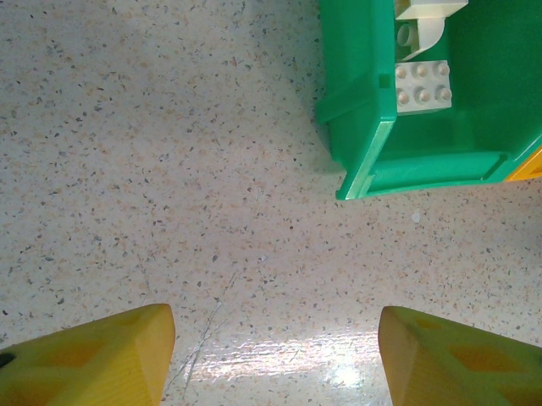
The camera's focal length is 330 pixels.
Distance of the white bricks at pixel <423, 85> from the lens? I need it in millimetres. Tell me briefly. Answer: Approximately 215 mm.
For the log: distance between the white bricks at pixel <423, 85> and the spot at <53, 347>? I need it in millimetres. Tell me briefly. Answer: Looks like 233 mm.
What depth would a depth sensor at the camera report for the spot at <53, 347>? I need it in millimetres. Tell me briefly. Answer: Depth: 67 mm.
